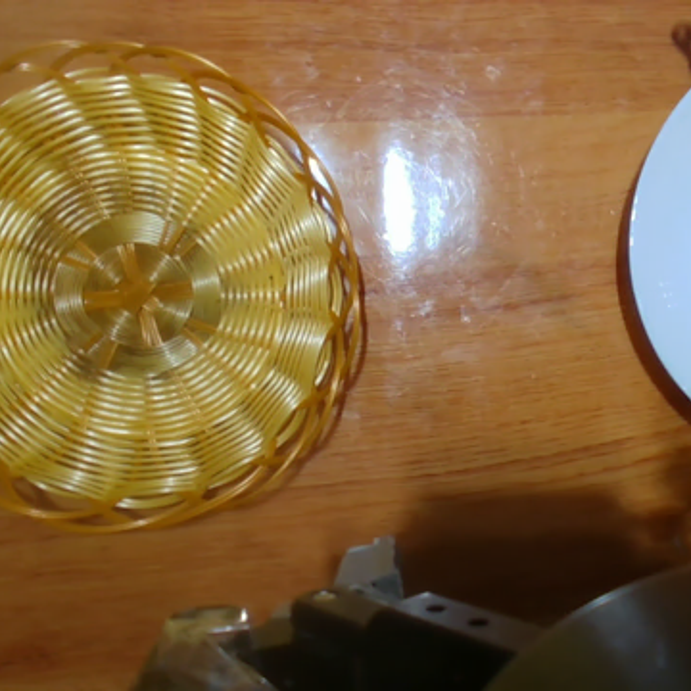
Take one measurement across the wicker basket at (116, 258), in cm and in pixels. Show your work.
Actual size ~ 22.4 cm
Edge pixels: (108, 45), (124, 528)
Size in the image = sqrt((124 - 108)**2 + (528 - 45)**2) = 483 px
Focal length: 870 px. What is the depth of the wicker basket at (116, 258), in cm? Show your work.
Distance = focal length * actual size / size in the image = 870 * 22.4 / 483 = 40.3 cm
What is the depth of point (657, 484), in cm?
42.6
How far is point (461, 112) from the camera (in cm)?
42.3
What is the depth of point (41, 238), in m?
0.411
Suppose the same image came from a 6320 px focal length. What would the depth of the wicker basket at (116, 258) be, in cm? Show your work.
Distance = focal length * actual size / size in the image = 6320 * 22.4 / 483 = 293.1 cm
